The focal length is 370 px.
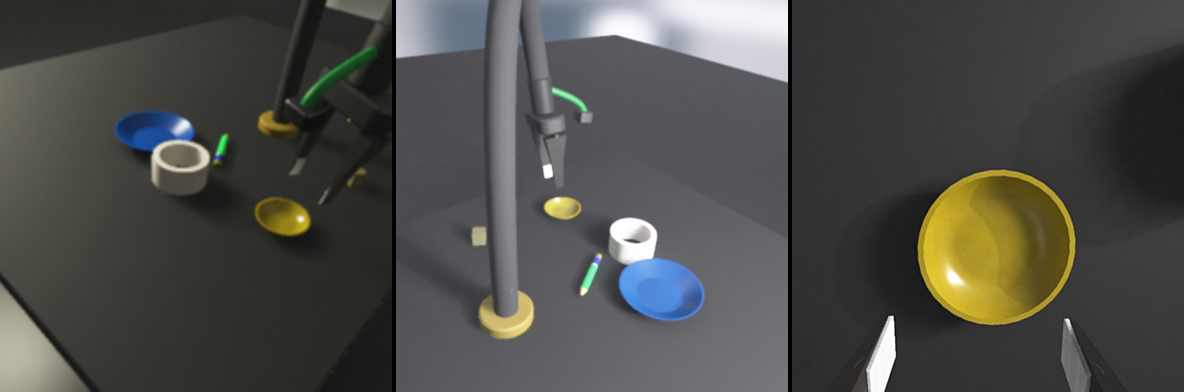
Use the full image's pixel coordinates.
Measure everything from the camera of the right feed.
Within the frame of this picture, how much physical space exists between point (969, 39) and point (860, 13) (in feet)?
0.19

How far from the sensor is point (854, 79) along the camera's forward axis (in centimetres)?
19.5

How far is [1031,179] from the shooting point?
19.8 centimetres

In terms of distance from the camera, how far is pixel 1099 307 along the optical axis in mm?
235

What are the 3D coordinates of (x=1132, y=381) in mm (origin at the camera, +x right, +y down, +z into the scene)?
(92, 119, 245)

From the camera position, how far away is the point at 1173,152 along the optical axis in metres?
0.23

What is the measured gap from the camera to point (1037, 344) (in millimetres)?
232

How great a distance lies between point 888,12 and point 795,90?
0.06 m

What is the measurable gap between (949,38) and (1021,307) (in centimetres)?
15.3

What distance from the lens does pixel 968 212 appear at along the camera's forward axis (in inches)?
8.26

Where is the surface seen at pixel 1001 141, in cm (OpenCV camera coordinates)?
(0.7, -3.1, 21.2)

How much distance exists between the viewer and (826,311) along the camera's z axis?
210 mm

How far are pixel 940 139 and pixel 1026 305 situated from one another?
0.343 ft

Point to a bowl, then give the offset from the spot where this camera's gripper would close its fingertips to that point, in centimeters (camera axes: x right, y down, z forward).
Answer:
(996,247), offset (0.9, -2.3, 7.6)

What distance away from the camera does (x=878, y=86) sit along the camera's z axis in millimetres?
197
